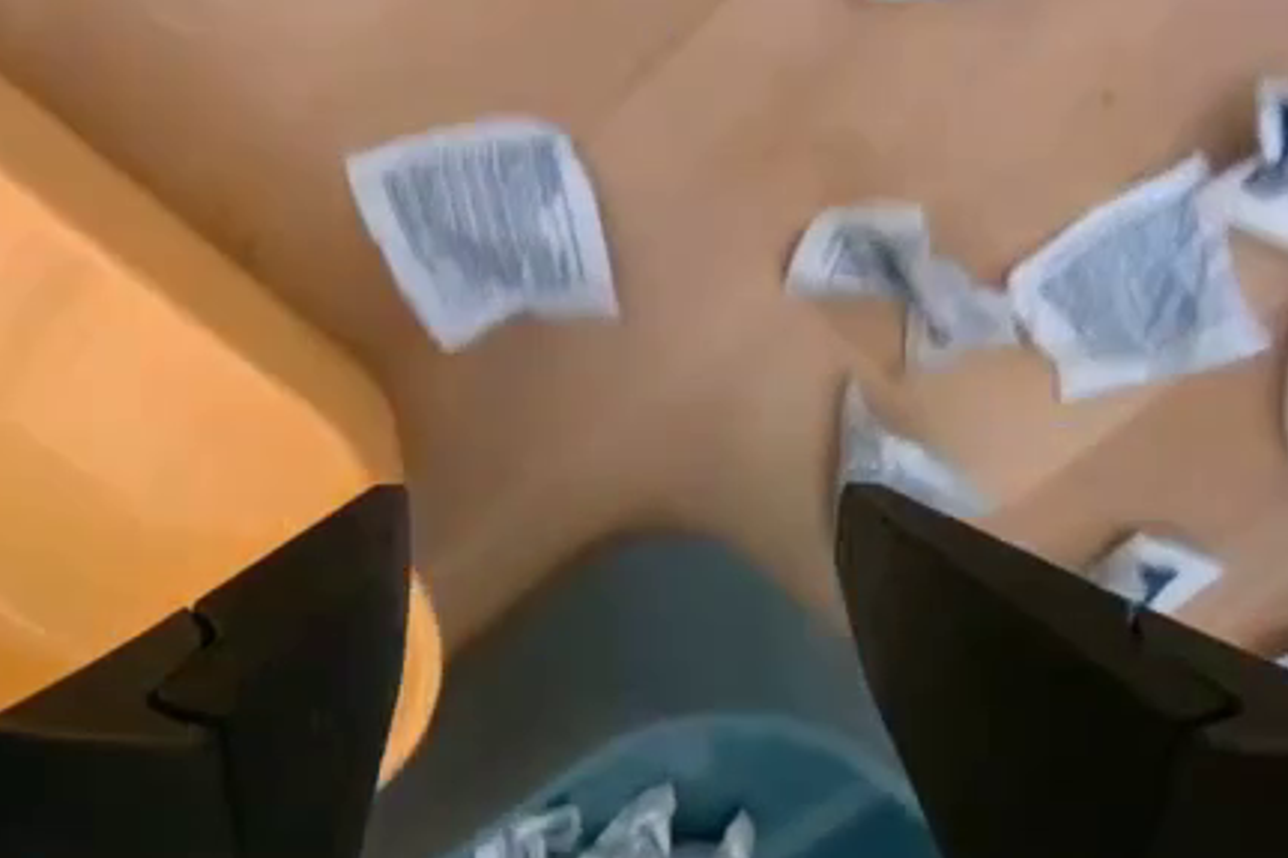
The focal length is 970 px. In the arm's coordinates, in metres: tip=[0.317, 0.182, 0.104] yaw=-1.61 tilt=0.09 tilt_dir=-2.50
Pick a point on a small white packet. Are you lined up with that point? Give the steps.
Small white packet: at (1152, 572)
Where the gripper would land: (555, 244)
Offset right in the picture ~ 0.151 m
Offset up in the picture ~ -0.087 m
Picture right, in the arm's axes = (cos(yaw), sin(yaw)) = (cos(-1.61), sin(-1.61)) = (-0.039, -0.999)
Picture up, in the arm's axes = (-sin(yaw), cos(yaw)) = (0.999, -0.039)
Move = offset right * picture right + offset up * picture up = 0.151 * (-0.039, -0.999) + (-0.087) * (0.999, -0.039) = (-0.093, -0.147) m
Target = tip + move = (0.317, 0.182) + (-0.093, -0.147) = (0.224, 0.035) m
Distance to move = sqrt((-0.093)**2 + (-0.147)**2) = 0.174 m
Lined up (within 0.02 m)? 0.174 >= 0.02, so no
